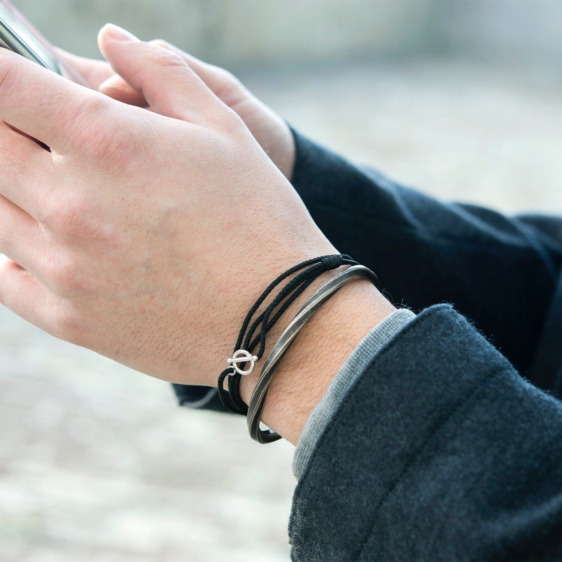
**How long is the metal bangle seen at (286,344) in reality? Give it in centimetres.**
roughly 6.4 cm

